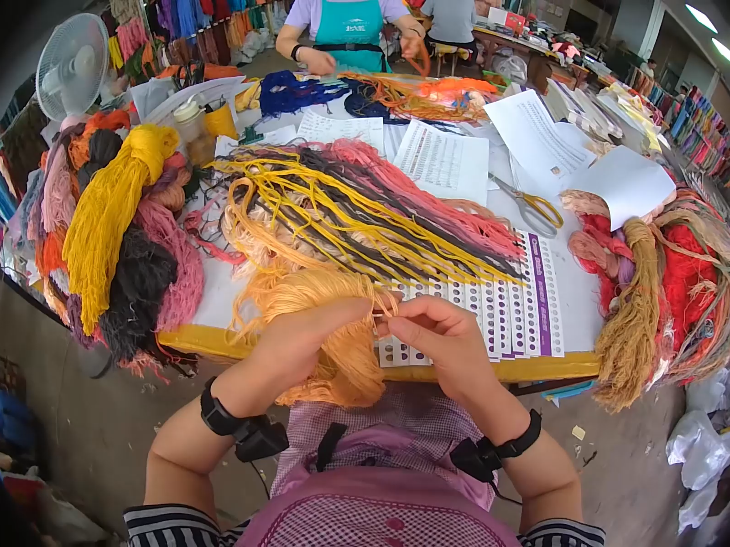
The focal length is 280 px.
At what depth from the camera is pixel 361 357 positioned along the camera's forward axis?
28.0 centimetres

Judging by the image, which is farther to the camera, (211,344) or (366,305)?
(211,344)

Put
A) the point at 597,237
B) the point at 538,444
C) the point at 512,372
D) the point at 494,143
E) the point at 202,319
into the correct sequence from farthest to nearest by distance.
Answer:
the point at 494,143 → the point at 597,237 → the point at 202,319 → the point at 512,372 → the point at 538,444

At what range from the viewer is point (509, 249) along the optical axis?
0.440 metres

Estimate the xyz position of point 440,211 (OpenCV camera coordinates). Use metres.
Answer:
(0.130, -0.108, 0.469)

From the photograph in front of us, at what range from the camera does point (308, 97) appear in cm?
69.4

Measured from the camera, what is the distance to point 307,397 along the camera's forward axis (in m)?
0.486

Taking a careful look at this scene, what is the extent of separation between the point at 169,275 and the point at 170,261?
0.96 inches

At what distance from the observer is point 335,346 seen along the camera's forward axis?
0.253 m

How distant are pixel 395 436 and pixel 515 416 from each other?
0.266m

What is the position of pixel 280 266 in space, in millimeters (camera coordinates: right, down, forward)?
(-130, -10, 417)

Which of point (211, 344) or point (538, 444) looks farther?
point (211, 344)

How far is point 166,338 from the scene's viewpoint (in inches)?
14.65

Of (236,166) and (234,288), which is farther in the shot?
(236,166)

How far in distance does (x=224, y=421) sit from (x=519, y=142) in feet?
2.559

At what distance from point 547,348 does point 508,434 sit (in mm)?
200

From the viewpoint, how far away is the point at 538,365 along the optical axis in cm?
35.4

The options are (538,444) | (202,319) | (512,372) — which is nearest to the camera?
(538,444)

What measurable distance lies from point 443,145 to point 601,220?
425 millimetres

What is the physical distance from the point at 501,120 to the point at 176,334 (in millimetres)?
830

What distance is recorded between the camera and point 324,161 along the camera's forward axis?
1.669 feet

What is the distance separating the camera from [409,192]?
496mm

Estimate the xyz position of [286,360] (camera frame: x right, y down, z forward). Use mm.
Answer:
(-65, 72, 220)
